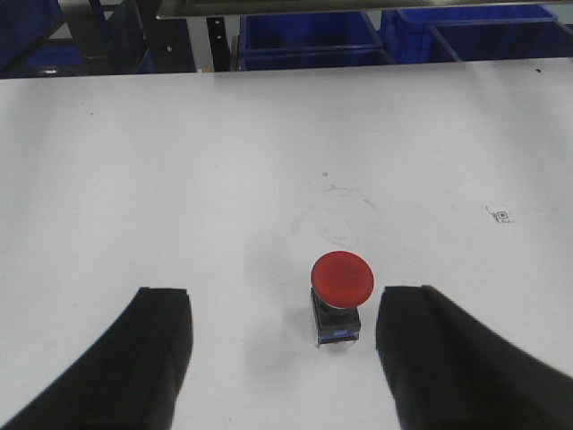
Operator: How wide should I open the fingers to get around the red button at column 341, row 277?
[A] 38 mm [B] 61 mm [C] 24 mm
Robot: A
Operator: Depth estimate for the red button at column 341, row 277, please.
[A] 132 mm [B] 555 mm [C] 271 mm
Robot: C
